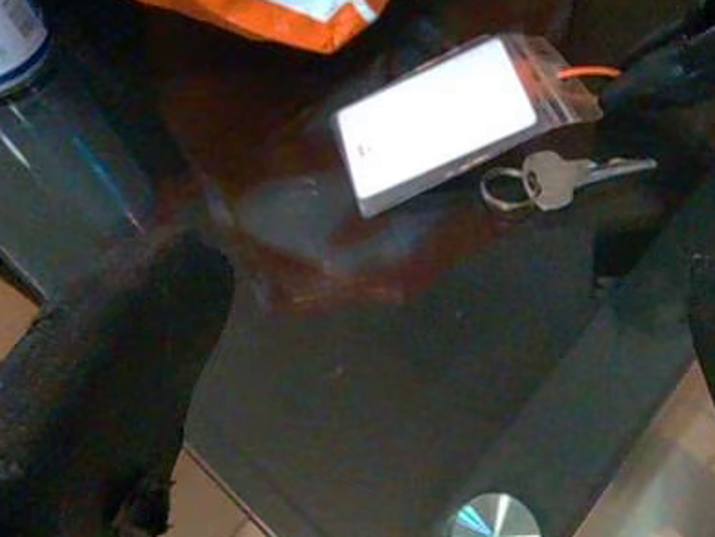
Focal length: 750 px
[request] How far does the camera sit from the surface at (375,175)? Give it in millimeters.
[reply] Approx. 332 millimeters
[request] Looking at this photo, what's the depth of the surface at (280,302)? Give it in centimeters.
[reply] Approx. 31.9 centimeters
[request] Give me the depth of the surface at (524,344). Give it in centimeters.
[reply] Approx. 28.9 centimeters
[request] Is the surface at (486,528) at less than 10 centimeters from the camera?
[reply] No
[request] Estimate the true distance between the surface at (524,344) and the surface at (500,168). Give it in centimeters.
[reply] Approx. 8.1 centimeters
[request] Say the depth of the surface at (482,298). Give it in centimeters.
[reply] Approx. 30.1 centimeters
